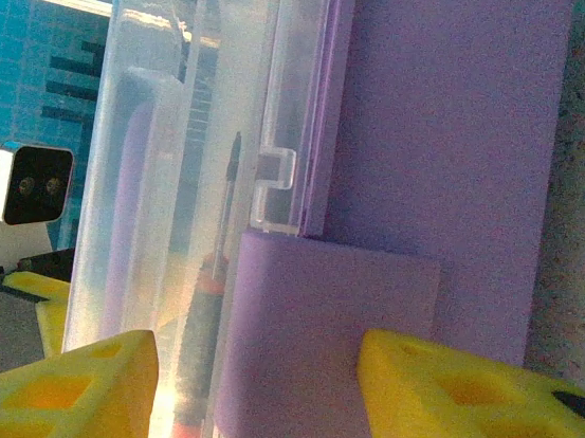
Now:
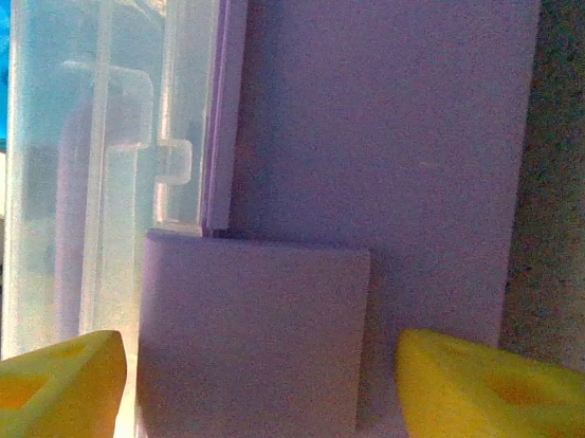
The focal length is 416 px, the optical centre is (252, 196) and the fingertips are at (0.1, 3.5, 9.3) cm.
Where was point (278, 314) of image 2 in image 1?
[358, 315]
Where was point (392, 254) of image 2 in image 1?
[454, 265]
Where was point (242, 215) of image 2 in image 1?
[330, 221]
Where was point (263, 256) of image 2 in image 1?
[351, 260]
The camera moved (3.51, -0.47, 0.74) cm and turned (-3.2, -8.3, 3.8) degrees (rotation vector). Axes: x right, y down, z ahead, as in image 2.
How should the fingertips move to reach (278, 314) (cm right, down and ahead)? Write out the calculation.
Same point in image 1: (358, 315)
Lens distortion: small
Corrected for the turn = (358, 315) rotated by (3.2, 8.3, -3.8) degrees = (430, 286)
Parallax in x = 430 - 278 = 152 px
Pixels from centre = 430 - 252 = 178 px
Depth = (focal length · move right - pixels from centre · move ahead) / parallax = (416 · 3.51 - 178 · 0.74) / 152 = (1460.16 - 131.72) / 152 = 1328.44 / 152 = 8.7 cm
Right of the camera = (x - centre x) · depth / focal length = (278 - 252) · 8.7 / 416 = 0.5 cm
Down from the camera = (y - centre y) · depth / focal length = (314 - 196) · 8.7 / 416 = 2.5 cm
Offset = (right, down, depth) - fingertips = (0.5, 2.5, 8.7) - (0.1, 3.5, 9.3) = (0.4, -1.0, -0.6) cm
Between the fingers? maybe
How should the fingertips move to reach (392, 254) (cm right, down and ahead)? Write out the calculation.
Same point in image 1: (454, 265)
Lens distortion: small
Corrected for the turn = (454, 265) rotated by (3.2, 8.3, -3.8) degrees = (537, 230)
Parallax in x = 537 - 392 = 145 px
Pixels from centre = 537 - 252 = 285 px
Depth = (focal length · move right - pixels from centre · move ahead) / parallax = (416 · 3.51 - 285 · 0.74) / 145 = (1460.16 - 210.9) / 145 = 1249.26 / 145 = 8.6 cm
Right of the camera = (x - centre x) · depth / focal length = (392 - 252) · 8.6 / 416 = 2.9 cm
Down from the camera = (y - centre y) · depth / focal length = (254 - 196) · 8.6 / 416 = 1.2 cm
Offset = (right, down, depth) - fingertips = (2.9, 1.2, 8.6) - (0.1, 3.5, 9.3) = (2.8, -2.3, -0.7) cm
Between the fingers? no
